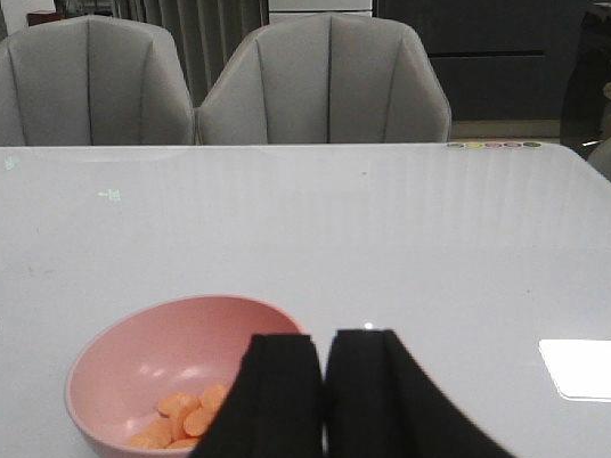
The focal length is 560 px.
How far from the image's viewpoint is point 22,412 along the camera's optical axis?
37.0 centimetres

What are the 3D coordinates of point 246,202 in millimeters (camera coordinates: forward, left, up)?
(682, 71, 33)

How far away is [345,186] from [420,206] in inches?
4.28

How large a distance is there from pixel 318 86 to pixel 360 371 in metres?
1.111

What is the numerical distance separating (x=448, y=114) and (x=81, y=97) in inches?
30.15

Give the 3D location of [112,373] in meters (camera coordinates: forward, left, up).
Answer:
(0.346, 0.118, -0.088)

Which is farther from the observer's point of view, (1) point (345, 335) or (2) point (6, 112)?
(2) point (6, 112)

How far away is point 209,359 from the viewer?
0.371 metres

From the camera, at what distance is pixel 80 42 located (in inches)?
47.07

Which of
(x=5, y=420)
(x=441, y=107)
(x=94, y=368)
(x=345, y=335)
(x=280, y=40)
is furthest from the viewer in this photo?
(x=280, y=40)

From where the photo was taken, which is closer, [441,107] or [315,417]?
[315,417]

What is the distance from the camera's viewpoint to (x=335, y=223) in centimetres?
61.7

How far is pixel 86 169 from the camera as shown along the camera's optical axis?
813 mm

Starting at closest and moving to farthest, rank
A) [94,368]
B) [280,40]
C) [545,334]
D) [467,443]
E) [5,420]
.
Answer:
[467,443] → [94,368] → [5,420] → [545,334] → [280,40]

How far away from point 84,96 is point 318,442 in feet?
4.148

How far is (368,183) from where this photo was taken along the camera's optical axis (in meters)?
0.725

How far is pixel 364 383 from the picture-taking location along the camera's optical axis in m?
0.097

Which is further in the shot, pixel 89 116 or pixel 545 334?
pixel 89 116

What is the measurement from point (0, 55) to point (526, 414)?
1201 millimetres

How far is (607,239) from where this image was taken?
1.866ft

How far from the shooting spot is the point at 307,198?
684 millimetres

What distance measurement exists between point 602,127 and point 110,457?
5.834ft

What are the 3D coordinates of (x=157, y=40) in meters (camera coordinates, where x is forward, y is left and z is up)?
(1.155, 0.303, 0.387)
